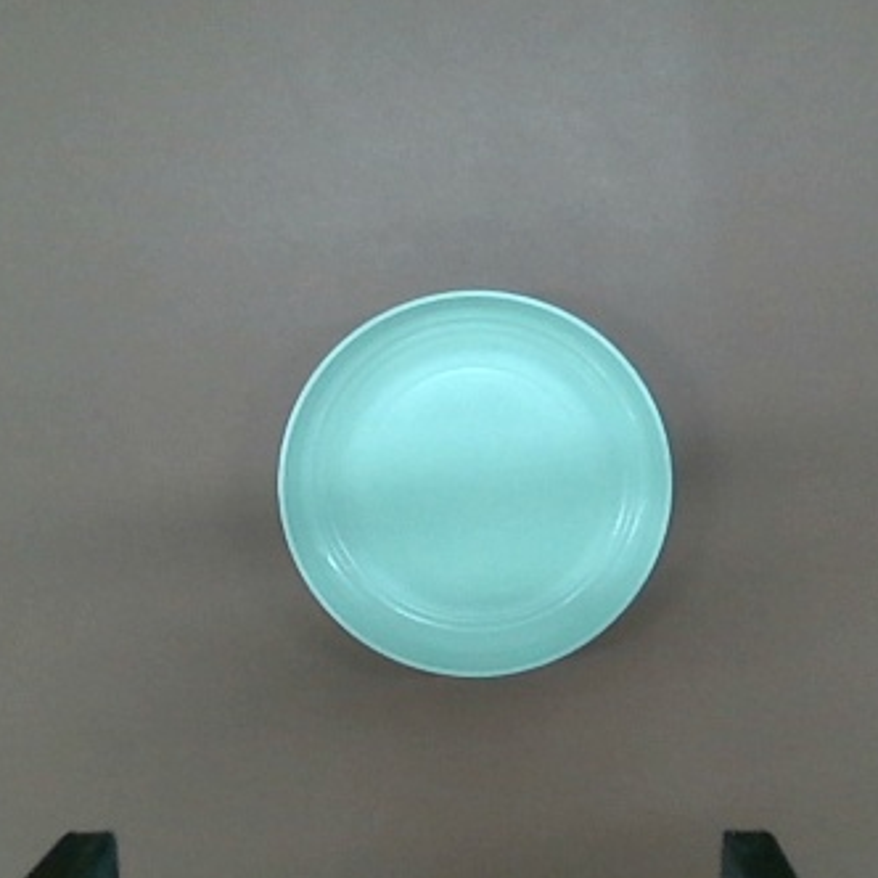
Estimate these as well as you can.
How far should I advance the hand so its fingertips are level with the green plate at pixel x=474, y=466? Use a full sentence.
The fingertips would draw level with the green plate at pixel x=474, y=466 after a forward move of 37.9 cm.

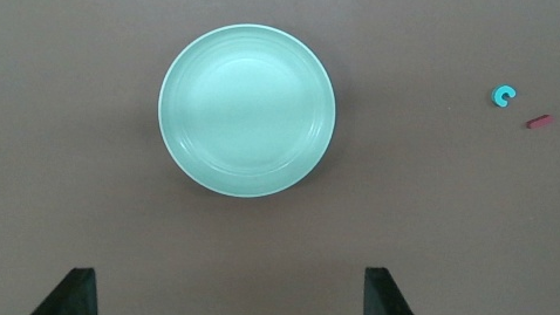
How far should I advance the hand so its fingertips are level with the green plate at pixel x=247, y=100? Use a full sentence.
The fingertips would draw level with the green plate at pixel x=247, y=100 after a forward move of 37.1 cm.

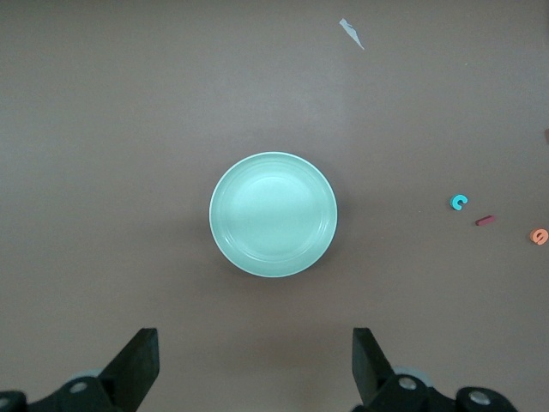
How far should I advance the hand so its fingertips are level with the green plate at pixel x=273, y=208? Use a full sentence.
The fingertips would draw level with the green plate at pixel x=273, y=208 after a forward move of 37.7 cm.

